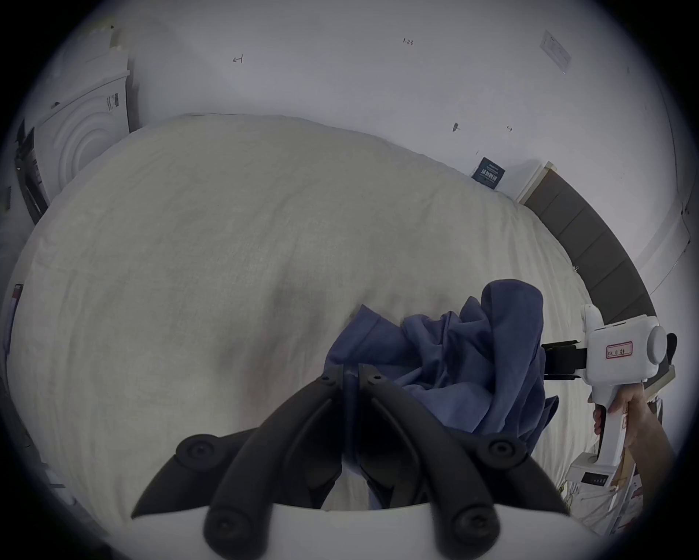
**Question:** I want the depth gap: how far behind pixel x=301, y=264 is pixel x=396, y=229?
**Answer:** around 8.6 cm

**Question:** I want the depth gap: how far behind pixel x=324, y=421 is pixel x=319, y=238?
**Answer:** around 19.0 cm

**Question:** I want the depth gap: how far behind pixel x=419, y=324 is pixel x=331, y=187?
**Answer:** around 13.8 cm

